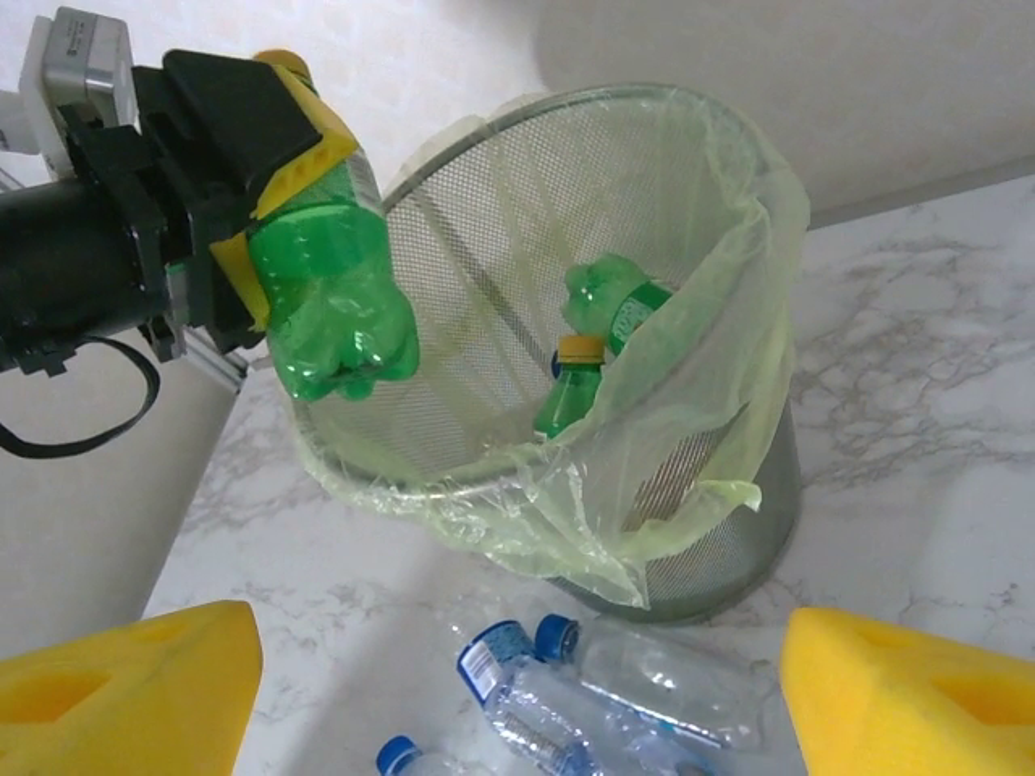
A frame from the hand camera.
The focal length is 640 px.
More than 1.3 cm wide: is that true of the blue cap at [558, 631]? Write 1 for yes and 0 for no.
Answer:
1
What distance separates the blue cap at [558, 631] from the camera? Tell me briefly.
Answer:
I'd estimate 45.2 cm.
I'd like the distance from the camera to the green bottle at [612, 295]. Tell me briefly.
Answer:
Depth: 40.9 cm.
